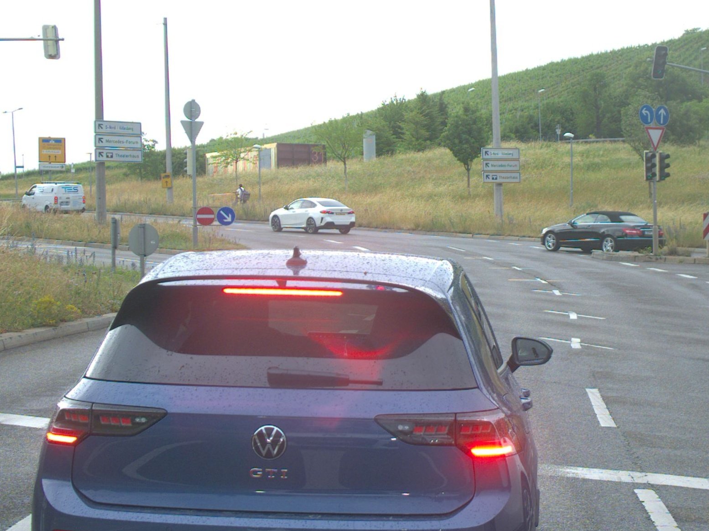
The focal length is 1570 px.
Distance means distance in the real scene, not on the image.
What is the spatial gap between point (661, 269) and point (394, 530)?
34.4m

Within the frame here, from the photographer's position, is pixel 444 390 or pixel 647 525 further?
pixel 647 525

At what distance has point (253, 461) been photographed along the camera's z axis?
4.86 m

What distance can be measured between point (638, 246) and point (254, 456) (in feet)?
148

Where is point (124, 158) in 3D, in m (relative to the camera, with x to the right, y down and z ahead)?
(-8.62, -3.97, 58.73)

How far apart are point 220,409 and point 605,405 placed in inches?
389

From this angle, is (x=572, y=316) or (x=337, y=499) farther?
(x=572, y=316)

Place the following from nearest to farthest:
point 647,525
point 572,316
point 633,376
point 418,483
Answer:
point 418,483
point 647,525
point 633,376
point 572,316

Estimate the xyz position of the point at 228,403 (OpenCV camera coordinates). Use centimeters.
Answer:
(-40, 43, 493)

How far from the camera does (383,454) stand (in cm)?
484

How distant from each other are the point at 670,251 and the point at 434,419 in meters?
40.4

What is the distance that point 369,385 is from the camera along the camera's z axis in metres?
4.97

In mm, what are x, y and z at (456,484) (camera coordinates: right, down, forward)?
(316, 677, 4866)

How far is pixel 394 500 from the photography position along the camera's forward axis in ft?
15.9

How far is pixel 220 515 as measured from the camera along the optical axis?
15.9ft

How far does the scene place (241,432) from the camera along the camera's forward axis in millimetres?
4896

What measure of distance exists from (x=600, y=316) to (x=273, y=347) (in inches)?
814

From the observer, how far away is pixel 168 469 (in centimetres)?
490

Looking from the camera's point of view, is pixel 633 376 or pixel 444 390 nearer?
pixel 444 390

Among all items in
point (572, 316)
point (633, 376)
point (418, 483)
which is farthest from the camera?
point (572, 316)

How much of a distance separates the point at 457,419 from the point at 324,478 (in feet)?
1.49

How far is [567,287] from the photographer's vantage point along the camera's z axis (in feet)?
107

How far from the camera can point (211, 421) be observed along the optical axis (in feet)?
16.1
